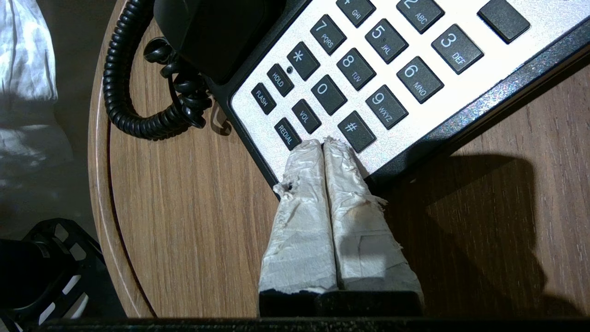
Which is closer: pixel 225,226, pixel 229,109?
pixel 229,109
Which is closer: pixel 376,14, pixel 270,145?
pixel 376,14
Which is closer: pixel 403,13, pixel 243,16?
pixel 403,13
What is the depth value of pixel 472,228? [cm] A rough figure will do.
approximately 14 centimetres
How much distance lies between pixel 376,14 and pixel 229,109, point to point? [cm] A rough figure will do.
approximately 8 centimetres
